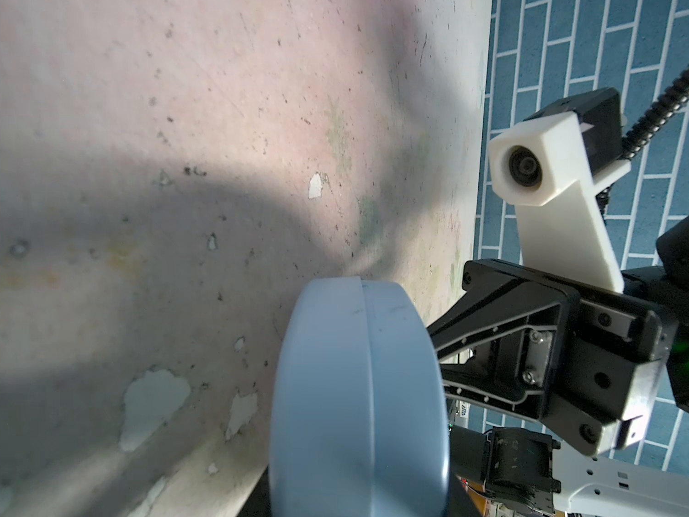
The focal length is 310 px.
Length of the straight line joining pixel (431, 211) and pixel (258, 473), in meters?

0.248 m

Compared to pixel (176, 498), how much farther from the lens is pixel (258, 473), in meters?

0.029 m

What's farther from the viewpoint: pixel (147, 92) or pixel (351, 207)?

pixel (351, 207)

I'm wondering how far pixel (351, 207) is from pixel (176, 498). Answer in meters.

0.131 m

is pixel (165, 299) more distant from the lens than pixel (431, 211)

no

